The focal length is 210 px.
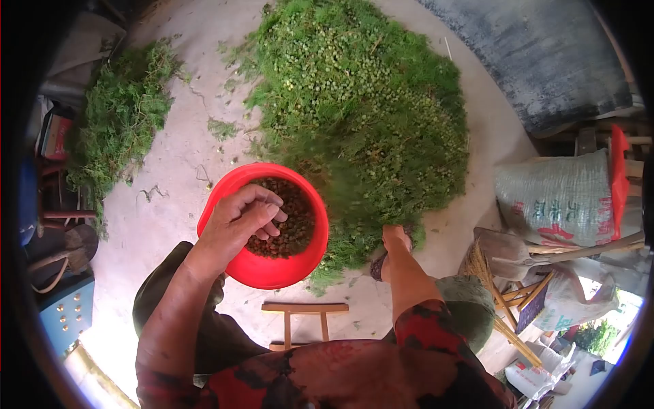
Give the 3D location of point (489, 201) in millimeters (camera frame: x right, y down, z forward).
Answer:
(732, 1, 836)

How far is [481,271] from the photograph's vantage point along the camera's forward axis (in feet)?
2.35

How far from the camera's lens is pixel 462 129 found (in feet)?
2.52

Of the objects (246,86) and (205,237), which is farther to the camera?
(246,86)

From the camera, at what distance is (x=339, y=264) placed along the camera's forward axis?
27.27 inches

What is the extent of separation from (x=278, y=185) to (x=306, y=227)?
5.36 inches

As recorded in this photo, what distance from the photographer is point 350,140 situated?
2.055ft

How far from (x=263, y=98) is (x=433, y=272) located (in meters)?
0.94

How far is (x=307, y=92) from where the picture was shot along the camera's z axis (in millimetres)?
614

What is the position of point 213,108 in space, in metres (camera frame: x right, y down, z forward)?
(-0.456, -0.334, 0.604)

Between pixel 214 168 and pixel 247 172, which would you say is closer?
pixel 247 172

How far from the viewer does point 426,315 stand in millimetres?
265

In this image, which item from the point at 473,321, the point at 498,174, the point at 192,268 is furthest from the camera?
the point at 498,174

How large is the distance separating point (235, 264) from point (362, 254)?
422mm

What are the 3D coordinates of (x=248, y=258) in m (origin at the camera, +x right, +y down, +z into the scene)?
(-0.250, 0.157, 0.524)

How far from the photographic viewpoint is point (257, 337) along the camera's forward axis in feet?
2.29

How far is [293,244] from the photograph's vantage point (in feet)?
1.84

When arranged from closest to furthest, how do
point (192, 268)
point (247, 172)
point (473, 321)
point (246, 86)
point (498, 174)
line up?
point (192, 268)
point (473, 321)
point (247, 172)
point (246, 86)
point (498, 174)

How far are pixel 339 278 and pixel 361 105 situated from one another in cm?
60.1

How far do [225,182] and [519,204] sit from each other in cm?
107.1

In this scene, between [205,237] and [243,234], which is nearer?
[205,237]

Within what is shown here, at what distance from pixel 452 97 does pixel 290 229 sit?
2.728 ft

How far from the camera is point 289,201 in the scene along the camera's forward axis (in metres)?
0.55
